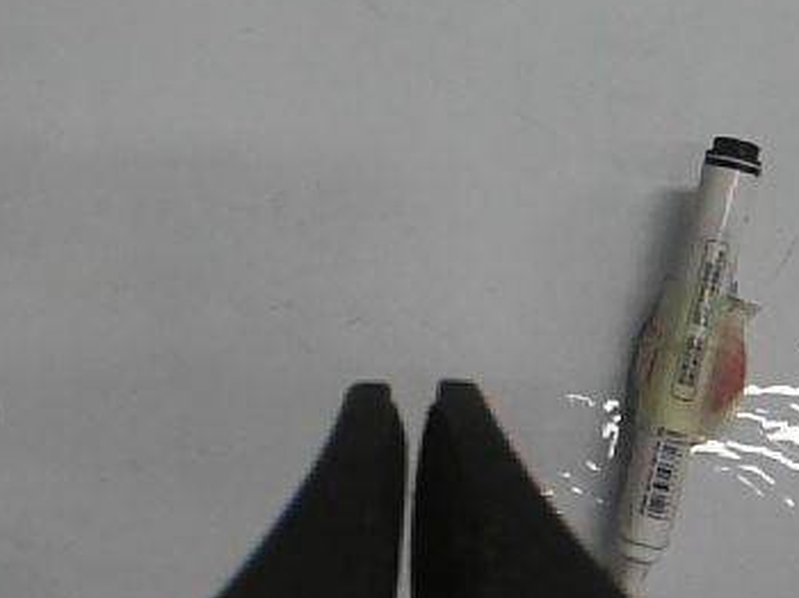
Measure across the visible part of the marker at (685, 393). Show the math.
Real size ~ 11.0 cm
Edge pixels: (668, 544), (716, 138)
Size in the image = sqrt((716 - 668)**2 + (544 - 138)**2) = 409 px
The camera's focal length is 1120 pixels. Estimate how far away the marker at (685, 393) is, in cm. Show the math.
Distance = focal length * real size / size in the image = 1120 * 11.0 / 409 = 30.1 cm
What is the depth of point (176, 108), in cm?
34.2
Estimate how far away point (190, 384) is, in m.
0.333
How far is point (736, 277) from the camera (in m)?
0.331
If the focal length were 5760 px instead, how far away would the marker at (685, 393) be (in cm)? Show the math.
Distance = focal length * real size / size in the image = 5760 * 11.0 / 409 = 154.9 cm
